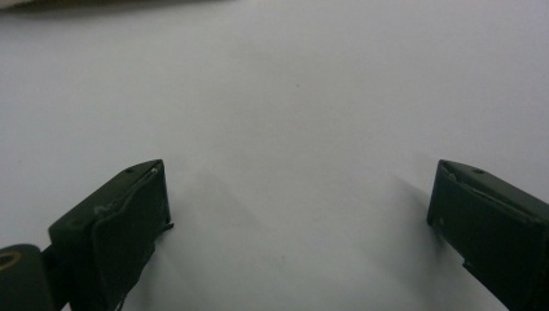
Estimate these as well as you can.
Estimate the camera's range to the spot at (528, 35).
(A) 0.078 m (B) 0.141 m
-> (B) 0.141 m
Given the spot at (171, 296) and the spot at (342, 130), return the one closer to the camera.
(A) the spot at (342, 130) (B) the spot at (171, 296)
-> (B) the spot at (171, 296)
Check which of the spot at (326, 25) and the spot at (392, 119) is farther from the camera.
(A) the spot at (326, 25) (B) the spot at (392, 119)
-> (A) the spot at (326, 25)
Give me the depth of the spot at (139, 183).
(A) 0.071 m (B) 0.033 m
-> (A) 0.071 m
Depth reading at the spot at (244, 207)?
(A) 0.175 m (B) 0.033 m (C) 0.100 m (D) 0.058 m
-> (C) 0.100 m
